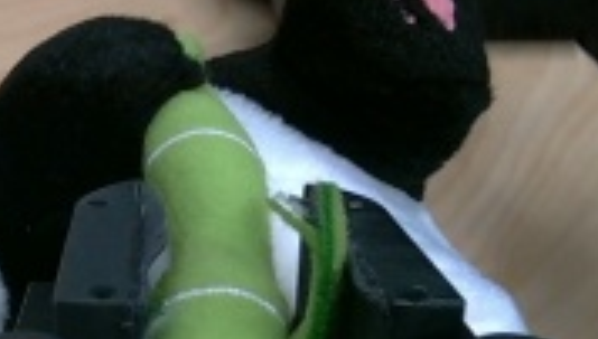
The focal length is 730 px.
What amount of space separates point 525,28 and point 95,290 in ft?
0.597

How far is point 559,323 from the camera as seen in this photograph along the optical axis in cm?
32.0

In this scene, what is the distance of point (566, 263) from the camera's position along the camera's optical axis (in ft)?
1.142

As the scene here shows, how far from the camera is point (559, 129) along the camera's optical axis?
415 mm

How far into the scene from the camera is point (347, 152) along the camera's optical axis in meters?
0.168

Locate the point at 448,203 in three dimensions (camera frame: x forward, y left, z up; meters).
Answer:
(0.335, -0.063, -0.015)

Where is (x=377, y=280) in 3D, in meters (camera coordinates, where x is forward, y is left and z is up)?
(0.085, -0.009, -0.013)

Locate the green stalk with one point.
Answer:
[203, 337]

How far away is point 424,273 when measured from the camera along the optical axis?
3.47 inches

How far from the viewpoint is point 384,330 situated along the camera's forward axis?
8.0cm

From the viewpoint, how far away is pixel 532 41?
23.1 centimetres

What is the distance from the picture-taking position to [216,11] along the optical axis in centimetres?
34.2
